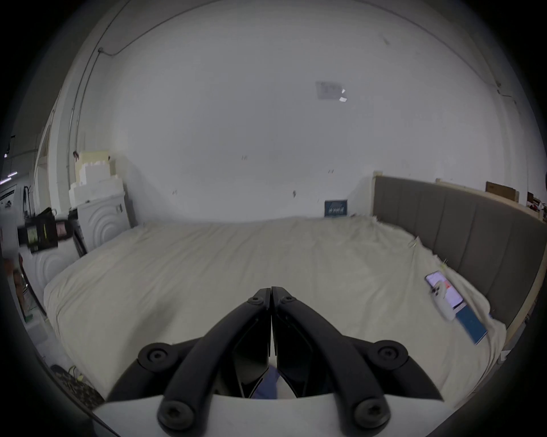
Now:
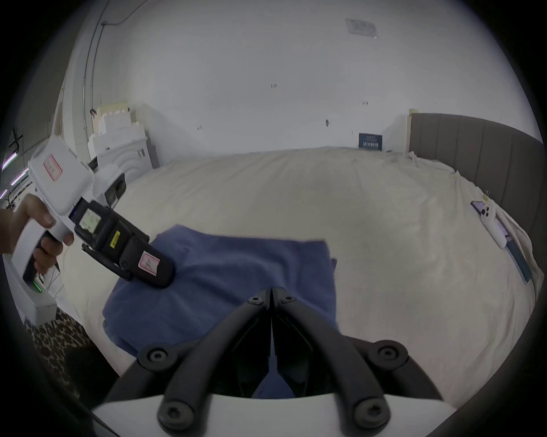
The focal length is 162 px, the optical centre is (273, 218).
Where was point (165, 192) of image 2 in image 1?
[146, 279]
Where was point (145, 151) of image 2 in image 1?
[122, 207]
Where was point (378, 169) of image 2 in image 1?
[336, 255]
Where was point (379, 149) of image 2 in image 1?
[344, 214]
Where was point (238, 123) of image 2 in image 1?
[211, 192]
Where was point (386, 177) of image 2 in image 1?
[341, 268]
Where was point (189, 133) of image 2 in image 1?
[165, 195]
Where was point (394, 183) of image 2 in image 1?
[347, 276]
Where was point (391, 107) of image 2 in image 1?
[355, 171]
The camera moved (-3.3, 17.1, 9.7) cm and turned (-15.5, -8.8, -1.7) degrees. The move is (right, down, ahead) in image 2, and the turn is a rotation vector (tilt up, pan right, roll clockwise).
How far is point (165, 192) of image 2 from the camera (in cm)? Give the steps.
Same point in image 1: (146, 279)
Lens distortion: too large to triangulate
Depth by eye ≈ 49.2 cm
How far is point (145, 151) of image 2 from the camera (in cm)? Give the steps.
Same point in image 1: (122, 207)
Lens distortion: too large to triangulate
Depth by eye ≈ 112.4 cm
